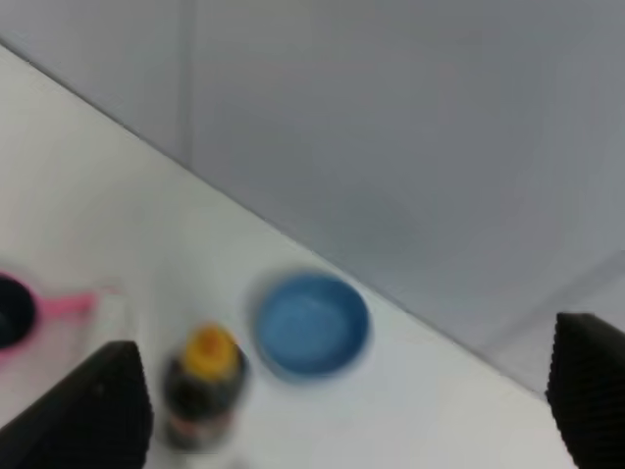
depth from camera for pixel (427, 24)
0.392 m.
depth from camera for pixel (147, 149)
0.686 m.
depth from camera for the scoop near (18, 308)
0.549 m.
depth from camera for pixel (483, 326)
0.608 m.
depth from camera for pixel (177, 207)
0.660 m.
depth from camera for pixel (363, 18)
0.417 m.
